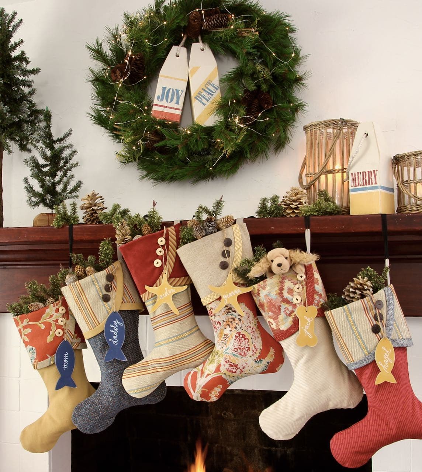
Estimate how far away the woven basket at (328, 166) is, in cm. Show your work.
Edge pixels: (353, 120), (343, 213)
True size ≈ 27.2 cm
Apparent size = √((353 − 343)² + (213 − 120)²) = 94 px
Focal length ≈ 440 px
Distance from the camera = focal length × true size ÷ apparent size = 440 × 27.2 ÷ 94 = 127.3 cm
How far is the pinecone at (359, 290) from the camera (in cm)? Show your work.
Edge pixels: (342, 296), (371, 283)
True size ≈ 7.9 cm
Apparent size = √((371 − 342)² + (296 − 283)²) = 32 px
Distance from the camera = focal length × true size ÷ apparent size = 440 × 7.9 ÷ 32 = 108.6 cm
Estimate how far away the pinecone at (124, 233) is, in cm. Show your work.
Edge pixels: (123, 219), (123, 244)
True size ≈ 7.1 cm
Apparent size = 244 − 219 = 25 px
Distance from the camera = focal length × true size ÷ apparent size = 440 × 7.1 ÷ 25 = 125.0 cm
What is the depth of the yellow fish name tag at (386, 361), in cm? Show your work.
Edge pixels: (383, 337), (385, 382)
True size ≈ 10.6 cm
Apparent size = √((385 − 383)² + (382 − 337)²) = 45 px
Distance from the camera = focal length × true size ÷ apparent size = 440 × 10.6 ÷ 45 = 103.6 cm
